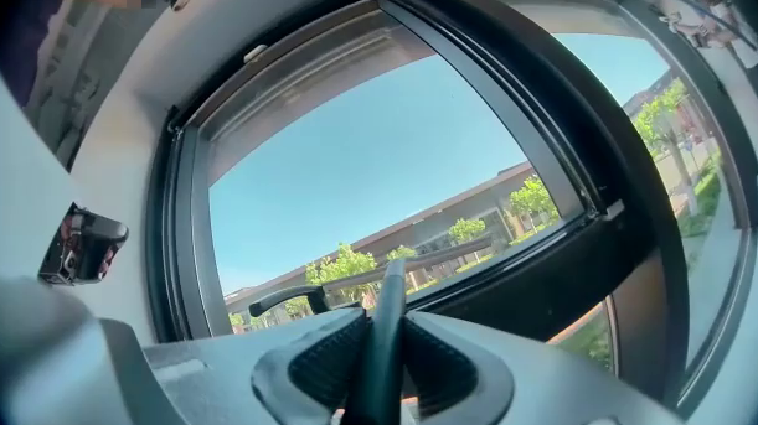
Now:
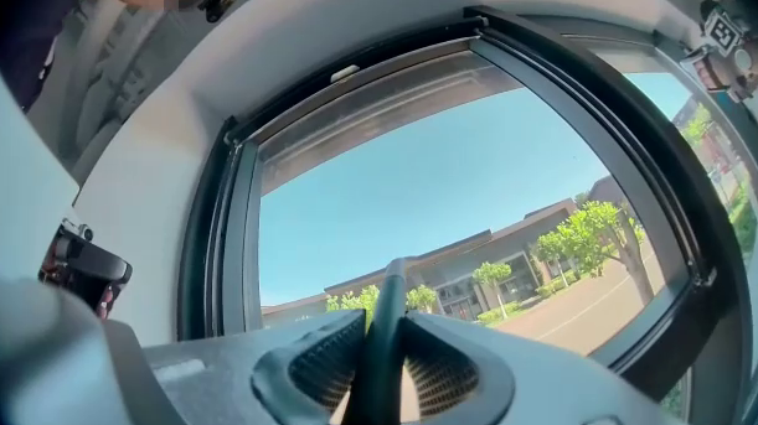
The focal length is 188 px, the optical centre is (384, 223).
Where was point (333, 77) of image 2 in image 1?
[245, 57]
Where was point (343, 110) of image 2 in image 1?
[263, 85]
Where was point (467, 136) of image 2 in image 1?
[352, 94]
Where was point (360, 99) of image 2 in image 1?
[277, 73]
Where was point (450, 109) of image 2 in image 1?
[346, 71]
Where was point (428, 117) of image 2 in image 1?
[326, 81]
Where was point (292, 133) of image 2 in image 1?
[224, 112]
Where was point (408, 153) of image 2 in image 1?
[306, 116]
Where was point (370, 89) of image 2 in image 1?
[285, 62]
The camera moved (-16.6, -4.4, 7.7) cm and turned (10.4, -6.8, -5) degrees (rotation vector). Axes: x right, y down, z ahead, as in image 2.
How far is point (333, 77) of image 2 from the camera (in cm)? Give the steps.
Match in image 1: (245, 57)
Lens distortion: too large to triangulate
Depth ≈ 38.9 cm
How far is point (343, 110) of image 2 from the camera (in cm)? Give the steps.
Match in image 1: (263, 85)
Lens distortion: too large to triangulate
Depth ≈ 49.3 cm
